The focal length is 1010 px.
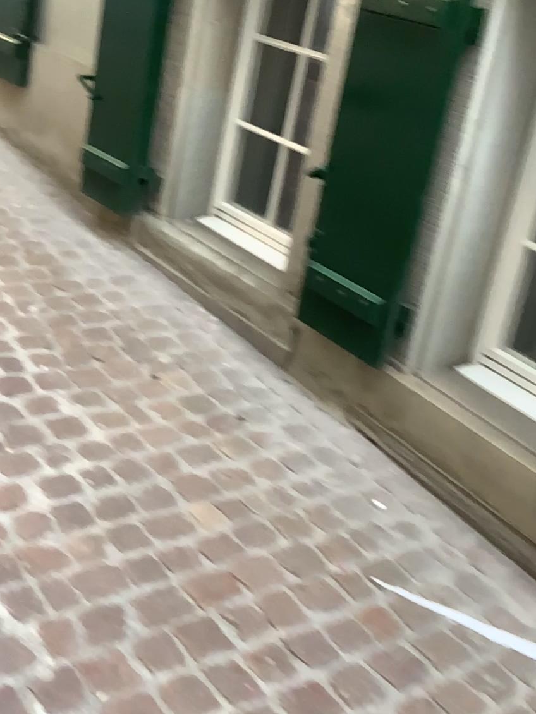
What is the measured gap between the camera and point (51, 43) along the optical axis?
406 cm

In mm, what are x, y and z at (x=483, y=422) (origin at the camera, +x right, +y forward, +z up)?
(500, 2418, -150)

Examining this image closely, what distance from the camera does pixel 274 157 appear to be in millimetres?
3427

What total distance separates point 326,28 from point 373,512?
1.77m

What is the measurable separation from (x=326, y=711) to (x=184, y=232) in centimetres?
196

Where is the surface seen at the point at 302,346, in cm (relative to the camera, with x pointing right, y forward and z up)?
(10, 290, 3)

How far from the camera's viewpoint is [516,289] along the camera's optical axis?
8.54 feet

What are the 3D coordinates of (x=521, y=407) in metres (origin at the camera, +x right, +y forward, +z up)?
(0.60, 2.46, -0.12)

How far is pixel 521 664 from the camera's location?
202 cm

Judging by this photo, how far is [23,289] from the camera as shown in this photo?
10.0 feet

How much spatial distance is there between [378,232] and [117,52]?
1316 millimetres

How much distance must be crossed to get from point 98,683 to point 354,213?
4.30 ft

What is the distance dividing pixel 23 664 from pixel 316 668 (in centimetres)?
52

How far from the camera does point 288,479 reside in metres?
2.44

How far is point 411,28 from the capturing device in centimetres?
237

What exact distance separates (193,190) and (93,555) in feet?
5.64

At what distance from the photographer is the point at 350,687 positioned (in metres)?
1.86

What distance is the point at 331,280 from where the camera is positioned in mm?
2727
